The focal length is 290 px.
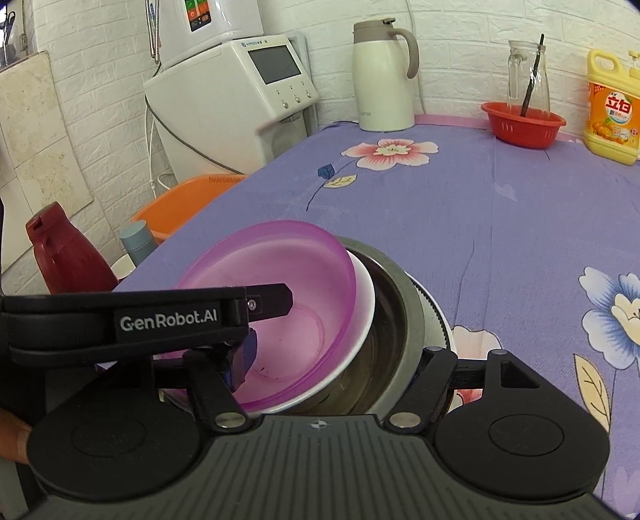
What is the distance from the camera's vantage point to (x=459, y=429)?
0.050 meters

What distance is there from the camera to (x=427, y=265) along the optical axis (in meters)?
0.241

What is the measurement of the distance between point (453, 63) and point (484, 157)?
31.7 cm

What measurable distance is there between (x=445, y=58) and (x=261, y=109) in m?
0.442

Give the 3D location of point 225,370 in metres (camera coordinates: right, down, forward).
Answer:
(-0.029, 0.034, 0.084)

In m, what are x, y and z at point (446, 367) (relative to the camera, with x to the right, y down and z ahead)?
(0.038, 0.032, 0.080)

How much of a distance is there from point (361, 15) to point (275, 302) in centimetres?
74.6

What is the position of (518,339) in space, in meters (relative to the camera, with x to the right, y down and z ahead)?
(0.135, 0.054, 0.165)

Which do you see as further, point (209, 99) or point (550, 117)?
point (209, 99)

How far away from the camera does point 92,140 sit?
0.639 metres

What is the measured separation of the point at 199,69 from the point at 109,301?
0.716 metres

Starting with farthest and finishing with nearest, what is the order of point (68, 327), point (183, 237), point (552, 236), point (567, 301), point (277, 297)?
1. point (183, 237)
2. point (552, 236)
3. point (567, 301)
4. point (277, 297)
5. point (68, 327)

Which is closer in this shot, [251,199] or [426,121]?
[251,199]

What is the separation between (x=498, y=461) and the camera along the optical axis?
38 mm

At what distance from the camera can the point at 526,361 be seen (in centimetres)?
15.1

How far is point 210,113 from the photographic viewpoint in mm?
637

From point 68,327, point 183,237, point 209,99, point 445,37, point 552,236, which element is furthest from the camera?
point 209,99

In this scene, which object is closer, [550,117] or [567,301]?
[567,301]

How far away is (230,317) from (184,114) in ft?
2.561

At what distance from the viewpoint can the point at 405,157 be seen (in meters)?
0.436

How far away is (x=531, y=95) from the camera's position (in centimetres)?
39.1

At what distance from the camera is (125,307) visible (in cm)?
6.8

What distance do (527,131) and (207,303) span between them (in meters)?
0.565
